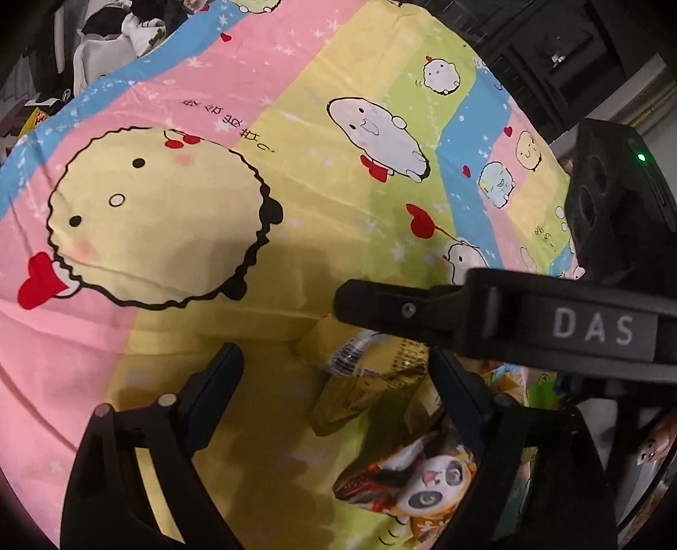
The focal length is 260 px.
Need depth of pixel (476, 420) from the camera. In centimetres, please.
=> It's 6 cm away.
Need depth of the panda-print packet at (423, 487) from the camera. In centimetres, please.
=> It's 8 cm away.
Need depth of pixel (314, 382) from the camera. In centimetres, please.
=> It's 13 cm away.
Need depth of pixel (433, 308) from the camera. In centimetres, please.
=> It's 7 cm away.
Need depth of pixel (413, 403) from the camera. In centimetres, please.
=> It's 14 cm away.
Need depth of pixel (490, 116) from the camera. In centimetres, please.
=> It's 37 cm away.
